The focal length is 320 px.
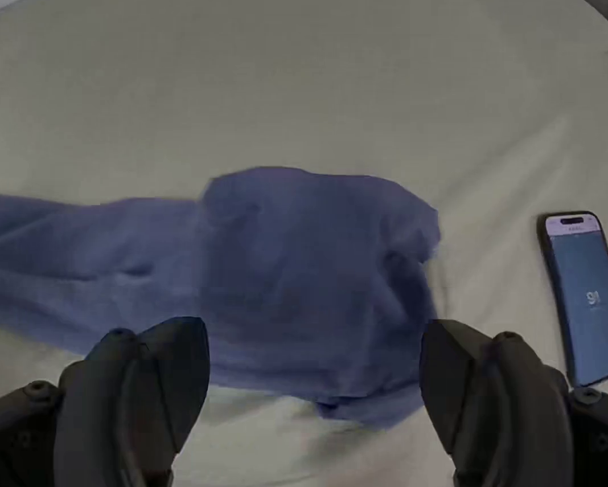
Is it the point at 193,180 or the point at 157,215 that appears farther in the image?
the point at 193,180

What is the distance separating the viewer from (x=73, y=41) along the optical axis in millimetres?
385

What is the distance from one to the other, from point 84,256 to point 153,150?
116 mm

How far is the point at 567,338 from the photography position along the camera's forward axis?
18.8cm

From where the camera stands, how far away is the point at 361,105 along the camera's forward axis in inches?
11.11

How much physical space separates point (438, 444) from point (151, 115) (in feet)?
1.22

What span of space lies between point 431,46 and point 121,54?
0.42m

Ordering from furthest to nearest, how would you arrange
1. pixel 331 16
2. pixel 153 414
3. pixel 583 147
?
pixel 331 16 → pixel 583 147 → pixel 153 414

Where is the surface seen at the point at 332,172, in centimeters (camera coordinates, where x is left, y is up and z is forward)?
(-2.3, 5.7, 25.5)

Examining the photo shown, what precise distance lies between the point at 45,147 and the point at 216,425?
0.34 metres

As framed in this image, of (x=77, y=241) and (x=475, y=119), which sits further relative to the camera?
(x=475, y=119)

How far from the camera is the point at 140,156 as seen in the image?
0.890 feet

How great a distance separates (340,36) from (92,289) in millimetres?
371

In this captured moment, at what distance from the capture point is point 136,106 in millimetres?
299

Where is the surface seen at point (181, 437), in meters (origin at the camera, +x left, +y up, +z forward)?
(0.037, -0.061, 0.085)

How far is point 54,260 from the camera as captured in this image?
22.4 centimetres

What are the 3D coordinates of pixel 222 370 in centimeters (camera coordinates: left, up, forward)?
(4.8, -7.7, 18.3)

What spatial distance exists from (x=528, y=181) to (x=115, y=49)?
539mm

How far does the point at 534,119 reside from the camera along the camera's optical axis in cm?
26.0

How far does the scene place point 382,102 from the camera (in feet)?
0.93

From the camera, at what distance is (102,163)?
0.887 feet

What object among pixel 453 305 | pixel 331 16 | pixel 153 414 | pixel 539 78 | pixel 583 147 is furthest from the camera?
pixel 331 16

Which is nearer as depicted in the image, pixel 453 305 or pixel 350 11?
pixel 453 305
